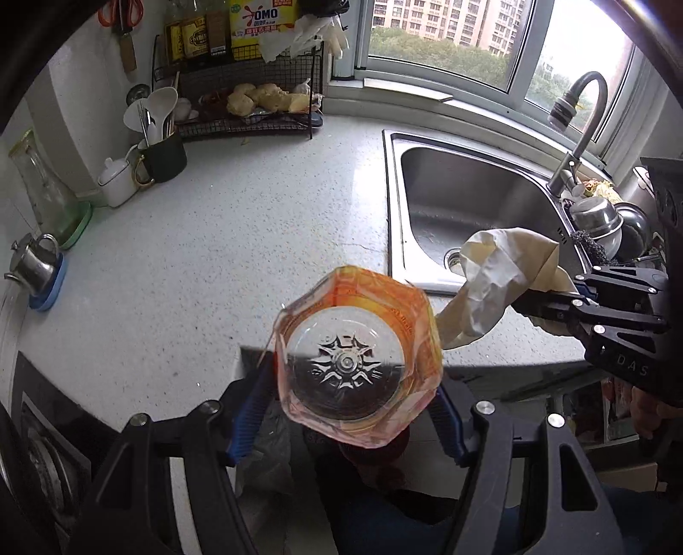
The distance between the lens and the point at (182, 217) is 13.2 inches.
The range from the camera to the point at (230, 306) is 10.7 inches.
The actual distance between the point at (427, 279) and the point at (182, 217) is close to 14.6 inches.
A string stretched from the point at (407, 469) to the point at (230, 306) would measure 38.7 inches.
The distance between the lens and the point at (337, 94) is 19.7 inches.
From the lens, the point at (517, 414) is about 36.9 inches away.
